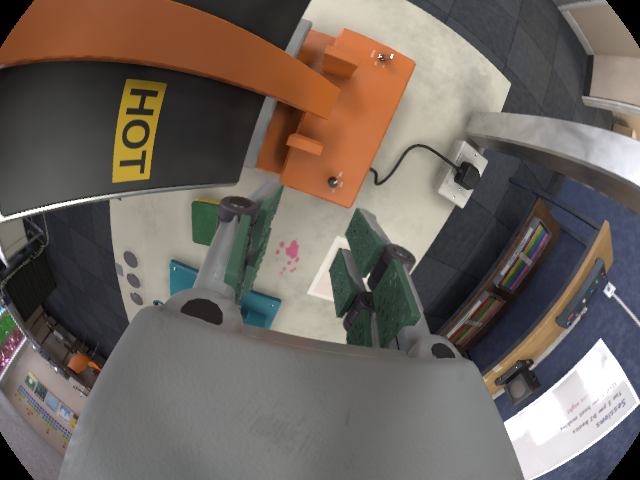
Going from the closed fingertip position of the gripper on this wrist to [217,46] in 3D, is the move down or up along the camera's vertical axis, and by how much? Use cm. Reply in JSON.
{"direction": "up", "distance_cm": 12.4}

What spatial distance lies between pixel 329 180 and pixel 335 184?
11 mm

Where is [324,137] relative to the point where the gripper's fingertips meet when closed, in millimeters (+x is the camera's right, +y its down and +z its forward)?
(13, -146, 163)

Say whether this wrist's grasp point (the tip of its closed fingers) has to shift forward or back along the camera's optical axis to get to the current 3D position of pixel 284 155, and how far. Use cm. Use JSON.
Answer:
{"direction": "forward", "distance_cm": 22.0}

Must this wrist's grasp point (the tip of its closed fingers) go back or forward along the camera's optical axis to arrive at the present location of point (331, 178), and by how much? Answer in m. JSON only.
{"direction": "forward", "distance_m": 0.182}

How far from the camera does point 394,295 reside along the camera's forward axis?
0.247ft

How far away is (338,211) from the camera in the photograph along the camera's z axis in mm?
437

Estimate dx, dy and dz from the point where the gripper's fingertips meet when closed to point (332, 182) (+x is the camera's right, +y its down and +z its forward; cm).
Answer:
(2.4, -8.2, 17.8)

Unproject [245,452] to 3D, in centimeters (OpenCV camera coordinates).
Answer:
(-0.9, 2.6, 1.7)

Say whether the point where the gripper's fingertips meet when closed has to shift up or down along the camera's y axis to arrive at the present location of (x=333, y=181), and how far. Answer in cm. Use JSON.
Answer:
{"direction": "up", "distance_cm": 8.4}

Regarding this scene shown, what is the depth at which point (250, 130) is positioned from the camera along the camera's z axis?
0.18m

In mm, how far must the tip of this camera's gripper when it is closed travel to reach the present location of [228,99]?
133

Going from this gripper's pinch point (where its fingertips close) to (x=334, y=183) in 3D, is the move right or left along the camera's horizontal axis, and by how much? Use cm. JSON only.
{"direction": "right", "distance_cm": 2.7}

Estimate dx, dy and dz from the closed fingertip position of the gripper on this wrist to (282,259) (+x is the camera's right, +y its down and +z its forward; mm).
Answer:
(-75, 40, 357)

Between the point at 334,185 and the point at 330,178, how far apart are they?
1.3 centimetres

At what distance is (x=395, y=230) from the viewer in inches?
18.07

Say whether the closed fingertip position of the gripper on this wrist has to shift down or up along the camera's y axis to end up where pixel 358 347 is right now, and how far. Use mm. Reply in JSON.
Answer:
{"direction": "down", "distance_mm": 22}

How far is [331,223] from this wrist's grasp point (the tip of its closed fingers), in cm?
32.3

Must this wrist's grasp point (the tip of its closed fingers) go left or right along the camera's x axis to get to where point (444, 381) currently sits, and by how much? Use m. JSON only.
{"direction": "right", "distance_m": 0.033}
